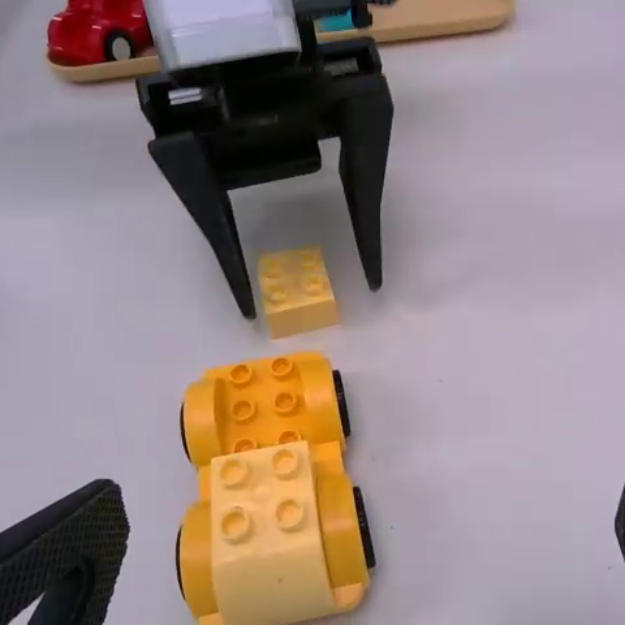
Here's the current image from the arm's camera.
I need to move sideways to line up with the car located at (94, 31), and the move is 0.206 metres to the left.
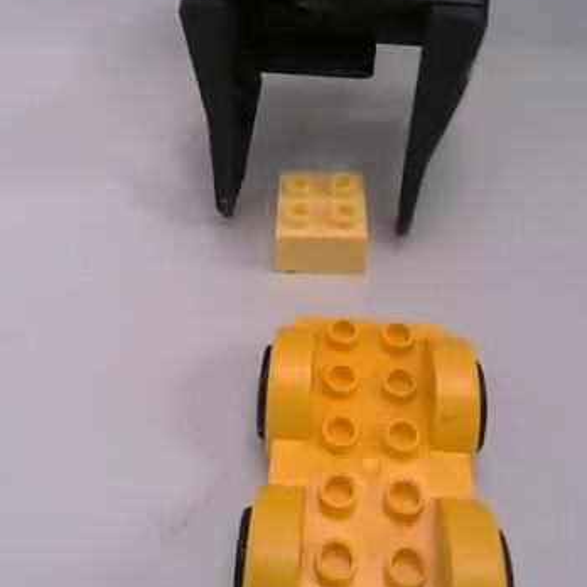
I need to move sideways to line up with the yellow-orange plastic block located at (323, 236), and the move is 0.014 metres to the right.
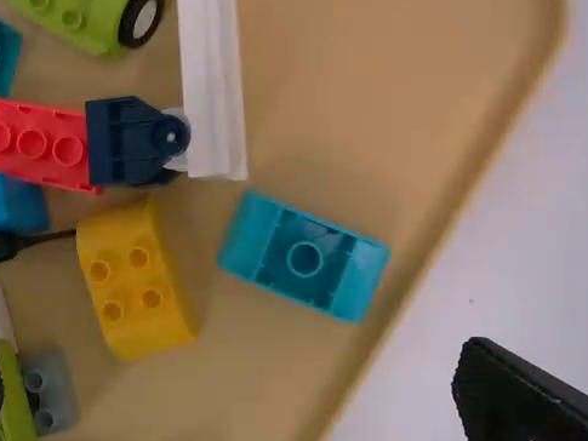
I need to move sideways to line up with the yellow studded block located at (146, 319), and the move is 0.032 metres to the left.
